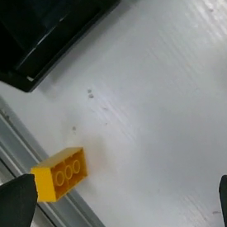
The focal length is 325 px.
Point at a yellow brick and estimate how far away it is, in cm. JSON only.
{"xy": [59, 174], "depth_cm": 28.9}
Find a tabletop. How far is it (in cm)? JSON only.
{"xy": [182, 110], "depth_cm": 29.1}
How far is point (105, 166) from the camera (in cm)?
32.8
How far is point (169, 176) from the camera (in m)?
0.311
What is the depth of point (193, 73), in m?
0.280
